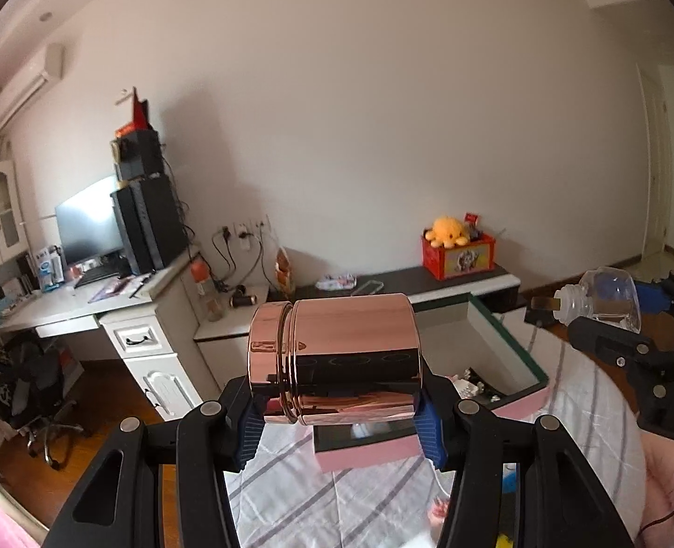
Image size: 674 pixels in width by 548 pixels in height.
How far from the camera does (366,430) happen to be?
262 millimetres

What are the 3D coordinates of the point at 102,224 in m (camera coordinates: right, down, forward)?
(-1.126, -0.246, 1.033)

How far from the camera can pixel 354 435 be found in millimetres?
262

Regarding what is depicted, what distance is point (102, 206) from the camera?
1.004 m

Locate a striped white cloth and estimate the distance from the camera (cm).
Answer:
[325, 508], 21.9 cm

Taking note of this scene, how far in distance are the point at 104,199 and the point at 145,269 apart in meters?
0.474

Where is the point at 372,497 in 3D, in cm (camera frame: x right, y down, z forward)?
(3.6, 22.7, 22.7)

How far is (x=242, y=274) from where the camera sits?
1.361 m

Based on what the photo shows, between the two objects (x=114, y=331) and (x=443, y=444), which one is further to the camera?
(x=114, y=331)

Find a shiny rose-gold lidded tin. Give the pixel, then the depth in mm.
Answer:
(334, 359), 83 mm

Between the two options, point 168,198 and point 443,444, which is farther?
point 168,198

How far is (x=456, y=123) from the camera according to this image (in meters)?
1.202

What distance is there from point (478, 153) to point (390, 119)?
1.651ft

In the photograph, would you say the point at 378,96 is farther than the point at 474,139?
No

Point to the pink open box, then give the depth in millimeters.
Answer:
[521,398], 251 millimeters

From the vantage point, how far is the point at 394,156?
1.244 m

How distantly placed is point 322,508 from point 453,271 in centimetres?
121.1

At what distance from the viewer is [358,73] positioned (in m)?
1.083

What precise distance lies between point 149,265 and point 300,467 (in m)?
1.025

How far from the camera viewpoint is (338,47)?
102.4cm
